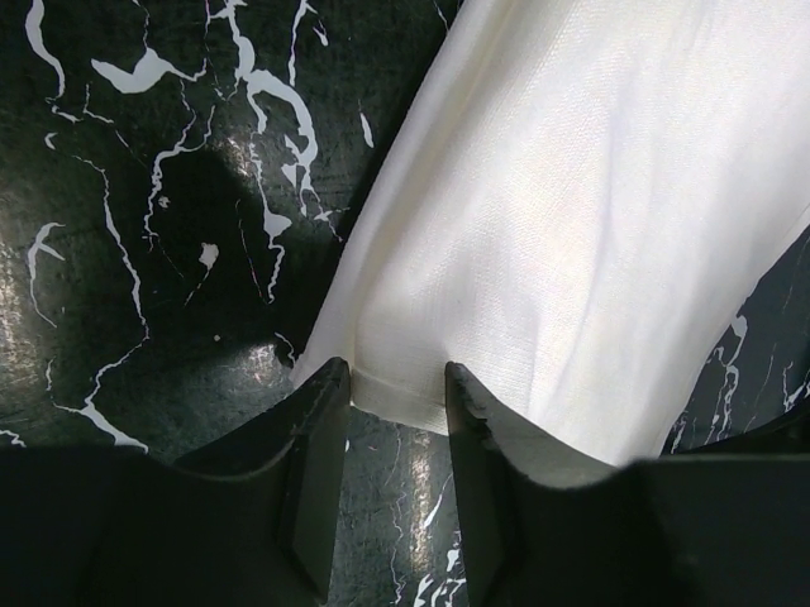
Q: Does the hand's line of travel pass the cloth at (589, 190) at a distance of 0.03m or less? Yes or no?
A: no
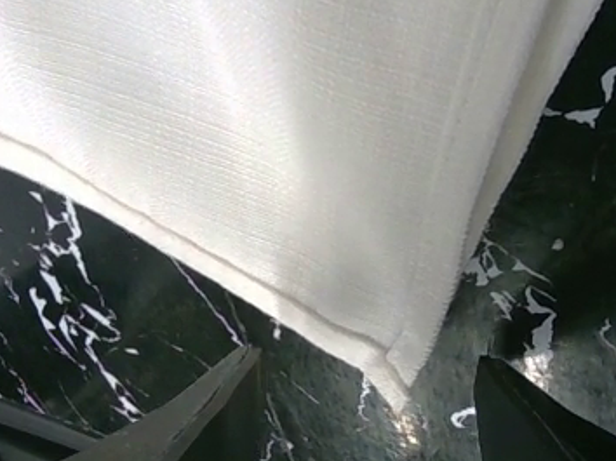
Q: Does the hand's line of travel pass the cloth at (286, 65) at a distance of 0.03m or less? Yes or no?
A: no
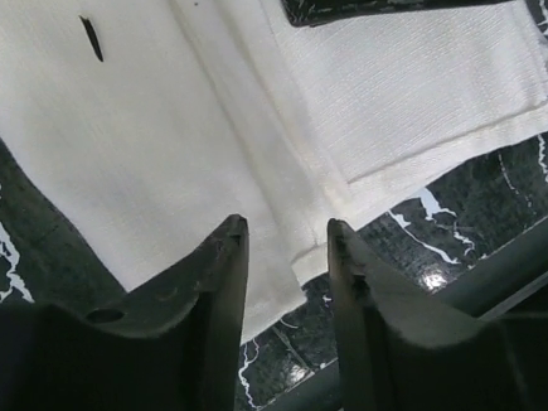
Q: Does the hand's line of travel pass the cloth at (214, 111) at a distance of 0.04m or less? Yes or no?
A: yes
